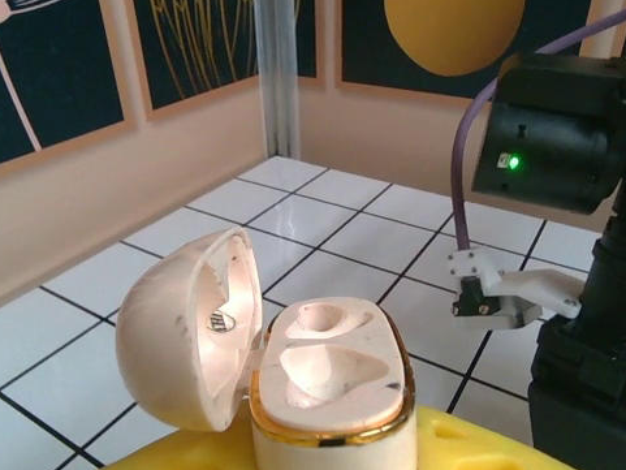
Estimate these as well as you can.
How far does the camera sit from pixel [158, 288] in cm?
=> 6.6 cm
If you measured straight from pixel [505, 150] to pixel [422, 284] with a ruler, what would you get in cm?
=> 27.6 cm
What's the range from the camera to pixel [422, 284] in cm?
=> 49.8 cm
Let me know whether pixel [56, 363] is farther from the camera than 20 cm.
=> yes
